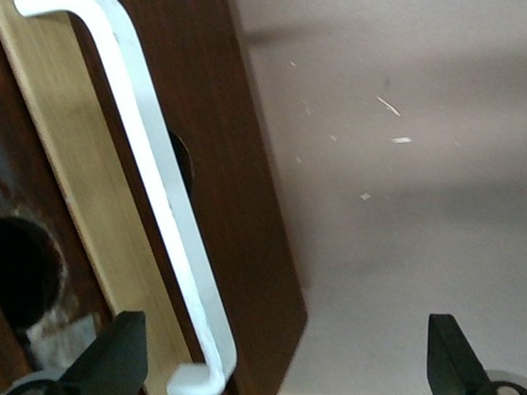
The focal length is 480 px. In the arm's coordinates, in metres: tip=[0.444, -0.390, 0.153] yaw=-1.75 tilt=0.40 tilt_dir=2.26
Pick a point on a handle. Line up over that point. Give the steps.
Handle: at (154, 201)
Where the gripper would land: (368, 146)
Error right in the image ≈ -0.048 m
Error up in the image ≈ 0.040 m (measured parallel to the ground, though from here the point appears below the landing spot)
Image right, in the arm's axes = (cos(yaw), sin(yaw)) = (cos(-1.75), sin(-1.75)) = (-0.178, -0.984)
Image up, in the arm's axes = (-sin(yaw), cos(yaw)) = (0.984, -0.178)
Move = error right × image right + error up × image up = -0.048 × (-0.178, -0.984) + 0.040 × (0.984, -0.178) = (0.048, 0.040) m
Goal = tip + move = (0.444, -0.390) + (0.048, 0.040) = (0.492, -0.350) m
Distance to move = √(0.048² + 0.040²) = 0.062 m
Already lined up (within 0.02 m)? 0.062 ≥ 0.02, so no
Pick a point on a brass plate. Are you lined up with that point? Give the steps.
Brass plate: at (67, 176)
Where the gripper would land: (368, 146)
Error right in the image ≈ -0.076 m
Error up in the image ≈ 0.049 m (measured parallel to the ground, though from here the point appears below the landing spot)
Image right, in the arm's axes = (cos(yaw), sin(yaw)) = (cos(-1.75), sin(-1.75)) = (-0.178, -0.984)
Image up, in the arm's axes = (-sin(yaw), cos(yaw)) = (0.984, -0.178)
Move = error right × image right + error up × image up = -0.076 × (-0.178, -0.984) + 0.049 × (0.984, -0.178) = (0.062, 0.066) m
Goal = tip + move = (0.444, -0.390) + (0.062, 0.066) = (0.506, -0.324) m
Distance to move = √(0.062² + 0.066²) = 0.091 m
Lined up (within 0.02 m)? 0.091 ≥ 0.02, so no
